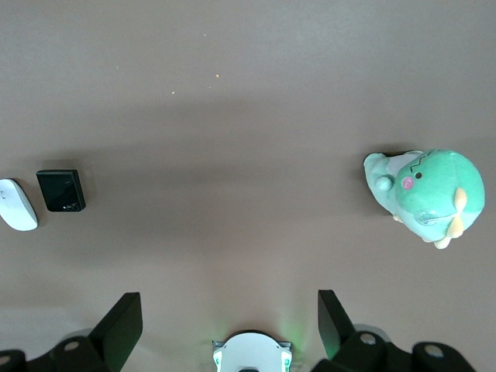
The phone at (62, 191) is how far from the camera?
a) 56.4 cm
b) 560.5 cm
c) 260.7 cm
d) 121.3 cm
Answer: a)
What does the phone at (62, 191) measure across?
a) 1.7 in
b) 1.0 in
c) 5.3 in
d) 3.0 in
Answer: d)
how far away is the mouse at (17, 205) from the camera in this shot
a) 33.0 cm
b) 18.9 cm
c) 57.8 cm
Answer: c)
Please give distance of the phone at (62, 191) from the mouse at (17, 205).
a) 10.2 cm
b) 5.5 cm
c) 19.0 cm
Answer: a)
